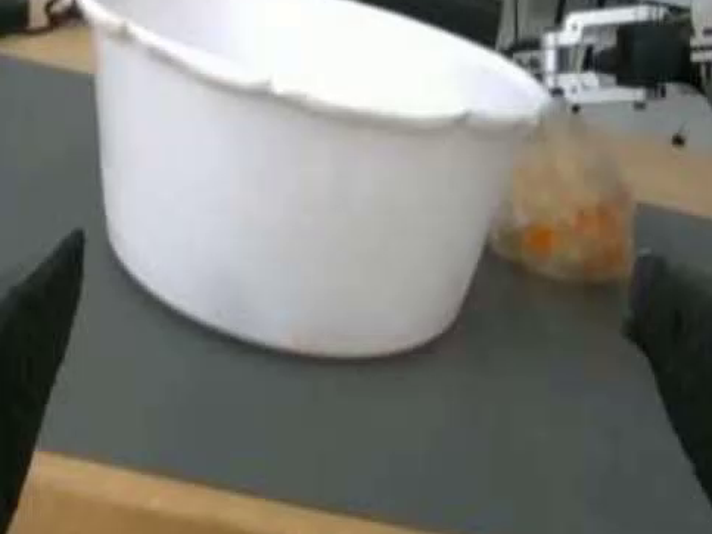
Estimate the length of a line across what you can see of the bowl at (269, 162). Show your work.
Actual size ≈ 18.5 cm
Edge pixels: (95, 112), (489, 227)
Size in the image = √((489 - 95)² + (227 - 112)²) = 410 px
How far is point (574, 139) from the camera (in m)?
0.435
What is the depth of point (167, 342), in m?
0.319
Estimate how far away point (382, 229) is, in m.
0.303
